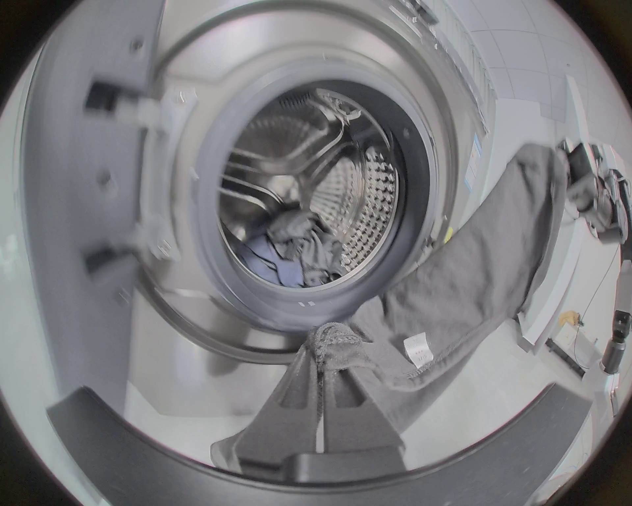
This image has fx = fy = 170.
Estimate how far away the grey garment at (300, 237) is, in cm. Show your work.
Physical size: about 18.4 cm
Edge pixels: (281, 213), (334, 279)
Apparent size = sqrt((334 - 281)^2 + (279 - 213)^2) = 85 px
Distance from the camera = focal length * physical size / apparent size = 170 * 18.4 / 85 = 36.8 cm
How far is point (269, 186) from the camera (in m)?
0.392
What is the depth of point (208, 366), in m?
0.178
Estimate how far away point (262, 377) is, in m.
0.232
